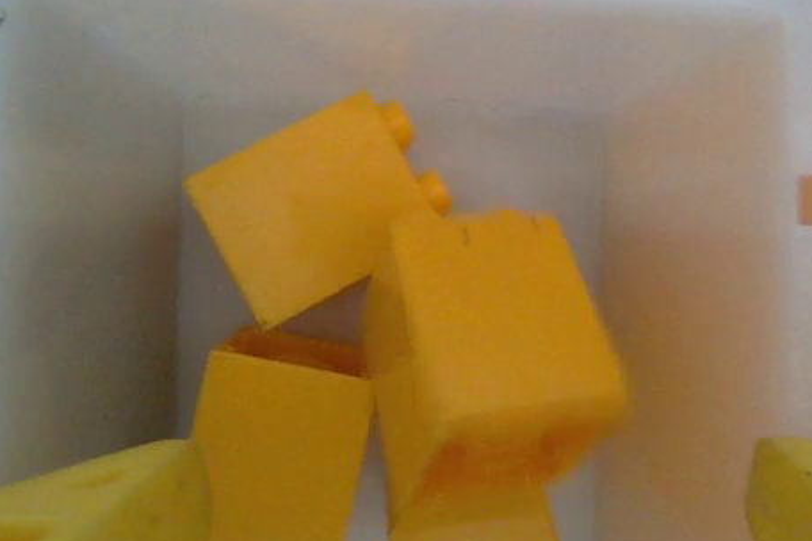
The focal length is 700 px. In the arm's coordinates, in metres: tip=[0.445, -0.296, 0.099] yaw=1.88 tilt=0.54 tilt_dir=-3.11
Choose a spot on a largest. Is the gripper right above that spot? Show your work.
Largest: at (490, 353)
Spot straight below the gripper: (465, 456)
Error right in the picture ≈ 0.005 m
Error up in the picture ≈ 0.014 m
Picture right, in the arm's axes = (cos(yaw), sin(yaw)) = (cos(1.88), sin(1.88)) = (-0.304, 0.953)
Picture up, in the arm's axes = (-sin(yaw), cos(yaw)) = (-0.953, -0.304)
Move = error right × picture right + error up × picture up = 0.005 × (-0.304, 0.953) + 0.014 × (-0.953, -0.304) = (-0.015, 0.001) m
New position = tip + move = (0.445, -0.296) + (-0.015, 0.001) = (0.430, -0.295) m
Distance to move = √((-0.015)² + 0.001²) = 0.015 m
Lined up (within 0.02 m)? 0.015 < 0.02, so yes
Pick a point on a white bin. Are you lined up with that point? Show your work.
White bin: at (695, 230)
Spot straight below the gripper: (465, 456)
Error right in the picture ≈ 0.043 m
Error up in the picture ≈ 0.033 m
Picture right, in the arm's axes = (cos(yaw), sin(yaw)) = (cos(1.88), sin(1.88)) = (-0.304, 0.953)
Picture up, in the arm's axes = (-sin(yaw), cos(yaw)) = (-0.953, -0.304)
Move = error right × picture right + error up × picture up = 0.043 × (-0.304, 0.953) + 0.033 × (-0.953, -0.304) = (-0.045, 0.031) m
New position = tip + move = (0.445, -0.296) + (-0.045, 0.031) = (0.400, -0.265) m
Distance to move = √((-0.045)² + 0.031²) = 0.055 m
Lined up (within 0.02 m)? 0.055 ≥ 0.02, so no
